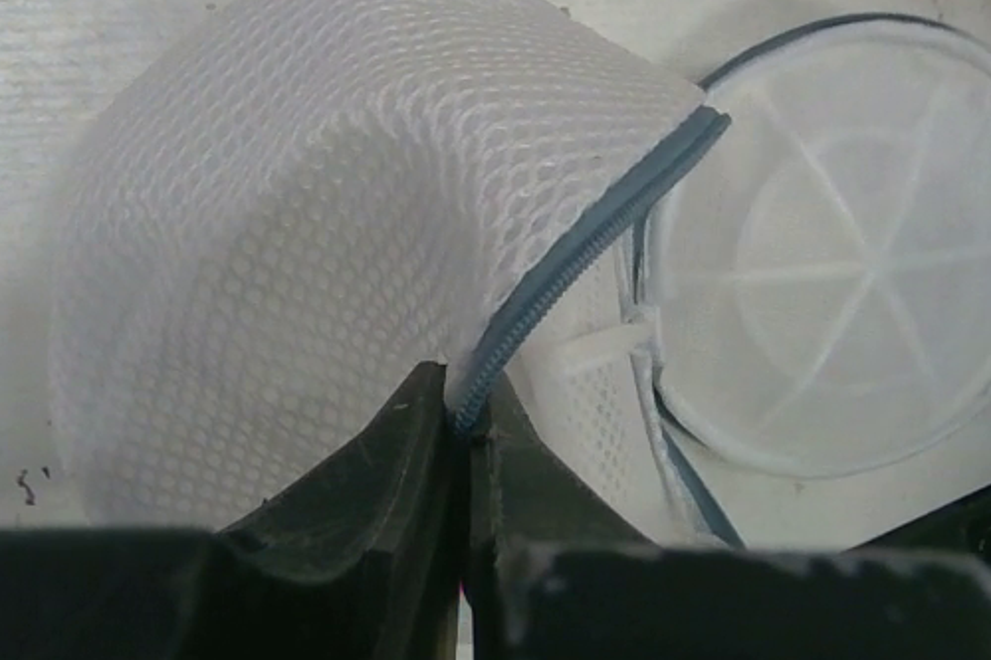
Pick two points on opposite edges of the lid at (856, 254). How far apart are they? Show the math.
True size ≈ 18.6 cm
Opposite edges: (769, 471), (947, 28)
Size in pixels = √((947 − 769)² + (471 − 28)²) = 477 px
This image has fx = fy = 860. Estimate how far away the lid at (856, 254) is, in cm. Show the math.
Distance = focal length × true size ÷ size in pixels = 860 × 18.6 ÷ 477 = 33.5 cm
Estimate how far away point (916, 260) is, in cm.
33.7
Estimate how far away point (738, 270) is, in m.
0.301
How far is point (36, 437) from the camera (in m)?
0.201
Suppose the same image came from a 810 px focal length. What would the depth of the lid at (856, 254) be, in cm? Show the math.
Distance = focal length × true size ÷ size in pixels = 810 × 18.6 ÷ 477 = 31.6 cm
